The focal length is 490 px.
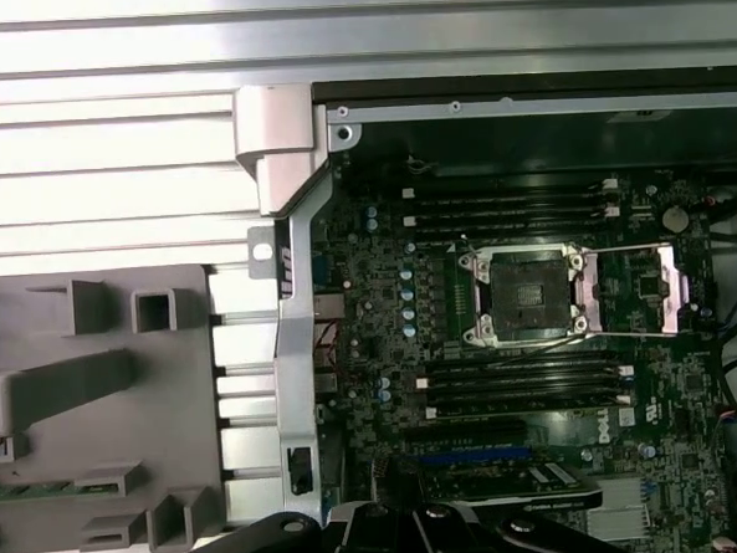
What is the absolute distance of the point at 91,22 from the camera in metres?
0.39

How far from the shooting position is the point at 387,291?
36.2 centimetres

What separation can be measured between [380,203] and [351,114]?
149 millimetres

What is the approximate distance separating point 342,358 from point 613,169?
0.812ft

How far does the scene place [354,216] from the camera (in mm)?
364

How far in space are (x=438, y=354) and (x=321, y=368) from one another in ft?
0.28

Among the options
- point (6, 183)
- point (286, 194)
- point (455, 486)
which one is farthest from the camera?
point (6, 183)

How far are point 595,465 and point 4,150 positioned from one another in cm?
51.2

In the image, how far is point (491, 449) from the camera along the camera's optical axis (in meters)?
0.36

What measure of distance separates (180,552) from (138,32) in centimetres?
38.9

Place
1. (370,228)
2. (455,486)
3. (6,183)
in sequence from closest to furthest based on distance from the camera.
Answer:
1. (455,486)
2. (370,228)
3. (6,183)

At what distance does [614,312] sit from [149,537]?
367mm

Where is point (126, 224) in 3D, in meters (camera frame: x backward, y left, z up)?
(-0.381, 0.188, 0.040)

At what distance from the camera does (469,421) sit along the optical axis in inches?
14.12

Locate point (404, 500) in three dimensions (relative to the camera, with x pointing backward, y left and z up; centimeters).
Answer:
(-13.1, -1.0, -6.0)

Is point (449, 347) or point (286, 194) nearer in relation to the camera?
point (286, 194)

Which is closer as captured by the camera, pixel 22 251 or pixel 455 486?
pixel 455 486

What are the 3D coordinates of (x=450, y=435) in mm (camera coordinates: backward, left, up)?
(-358, -60, -116)

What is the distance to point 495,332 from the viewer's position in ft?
1.18

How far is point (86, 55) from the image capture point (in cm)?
38.5

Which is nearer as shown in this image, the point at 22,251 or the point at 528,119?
the point at 528,119

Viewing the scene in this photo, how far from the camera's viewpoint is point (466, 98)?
217 millimetres

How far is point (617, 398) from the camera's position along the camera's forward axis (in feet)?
1.14
